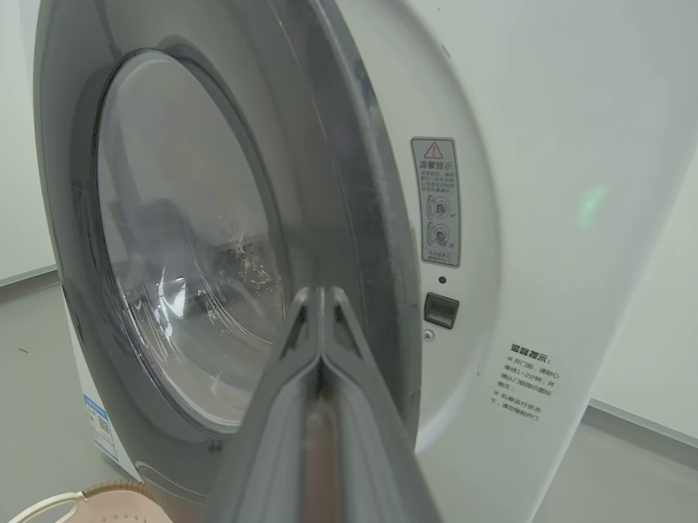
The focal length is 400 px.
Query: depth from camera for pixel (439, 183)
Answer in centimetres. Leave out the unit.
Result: 23.0
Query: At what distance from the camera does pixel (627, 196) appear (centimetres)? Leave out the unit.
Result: 18.3
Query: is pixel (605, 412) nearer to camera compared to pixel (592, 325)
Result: nope
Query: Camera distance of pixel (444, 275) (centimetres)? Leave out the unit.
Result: 24.5
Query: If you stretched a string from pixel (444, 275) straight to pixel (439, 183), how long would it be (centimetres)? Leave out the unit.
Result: 5.5
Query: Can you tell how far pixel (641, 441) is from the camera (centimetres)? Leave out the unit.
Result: 78.8
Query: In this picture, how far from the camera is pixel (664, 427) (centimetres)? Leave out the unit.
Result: 76.3
